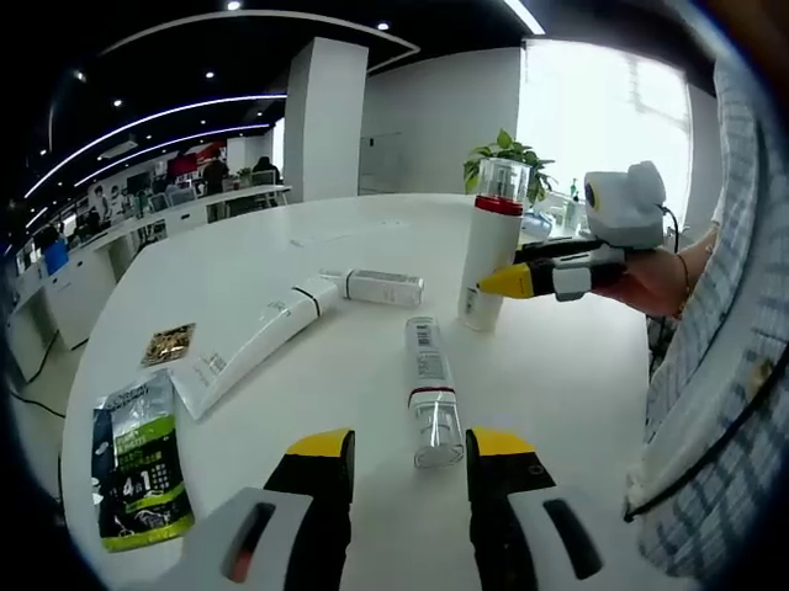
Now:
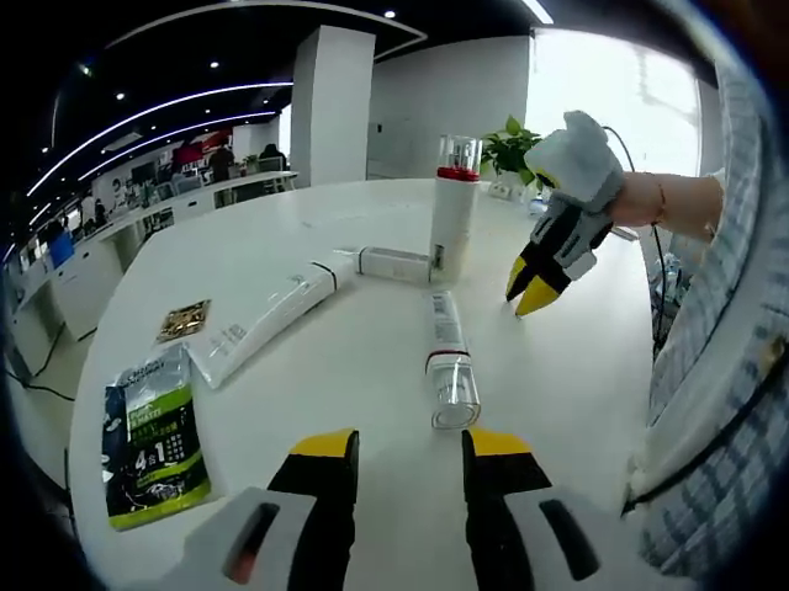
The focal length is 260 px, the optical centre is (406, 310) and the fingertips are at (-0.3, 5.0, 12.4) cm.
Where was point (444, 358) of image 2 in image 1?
[426, 396]
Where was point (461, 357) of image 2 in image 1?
[445, 394]
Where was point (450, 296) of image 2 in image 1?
[435, 324]
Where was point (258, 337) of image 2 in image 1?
[238, 368]
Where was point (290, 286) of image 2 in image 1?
[271, 313]
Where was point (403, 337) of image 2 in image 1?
[389, 365]
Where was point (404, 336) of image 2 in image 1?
[390, 364]
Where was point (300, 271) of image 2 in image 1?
[282, 298]
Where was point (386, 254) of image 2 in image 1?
[374, 277]
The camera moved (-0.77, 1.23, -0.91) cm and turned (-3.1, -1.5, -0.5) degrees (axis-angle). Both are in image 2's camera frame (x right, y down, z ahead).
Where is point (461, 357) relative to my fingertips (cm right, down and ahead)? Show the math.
Match in image 1: (445, 394)
Lens distortion: too large to triangulate
Depth ≈ 15.8 cm
Right of the camera ≈ 3.5 cm
Down from the camera ≈ 3.0 cm
From the fingertips = (right, down, depth) - fingertips = (3.5, 3.0, 15.8) - (-0.3, 5.0, 12.4) = (3.8, -2.0, 3.4) cm
Would the fingertips close on that exact spot? no
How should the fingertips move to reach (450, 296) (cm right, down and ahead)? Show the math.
Match in image 1: (435, 324)
Lens distortion: small
Without the rotation = (435, 324) rotated by (3.1, 1.5, 0.5) degrees = (442, 310)
Shift in y = 310 - 296 = 14 px
Pixels from centre = 310 - 310 = 0 px
Depth = (focal length · move down - pixels from centre · move ahead) / shift = (260 · 1.23 - 0 · (-0.91)) / 14 = (319.8 - 0) / 14 = 319.8 / 14 = 22.8 cm
Right of the camera = (x - centre x) · depth / focal length = (450 - 406) · 22.8 / 260 = 3.9 cm
Down from the camera = (y - centre y) · depth / focal length = (296 - 310) · 22.8 / 260 = -1.2 cm
From the fingertips = (right, down, depth) - fingertips = (3.9, -1.2, 22.8) - (-0.3, 5.0, 12.4) = (4.2, -6.2, 10.4) cm
Would the fingertips close on that exact spot? no
